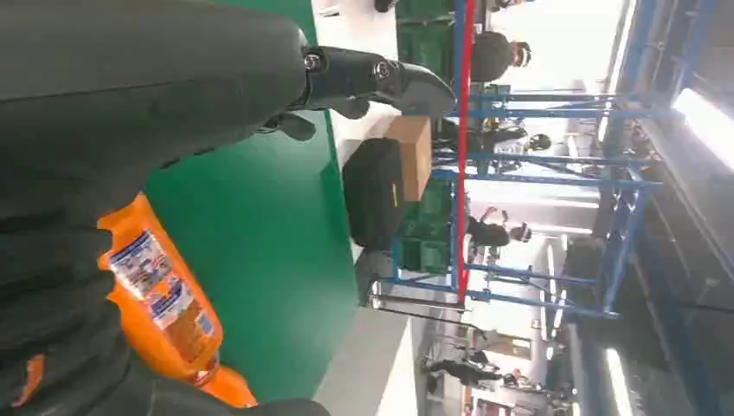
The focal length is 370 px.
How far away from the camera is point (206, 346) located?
17.02 inches

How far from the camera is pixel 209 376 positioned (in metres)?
0.45
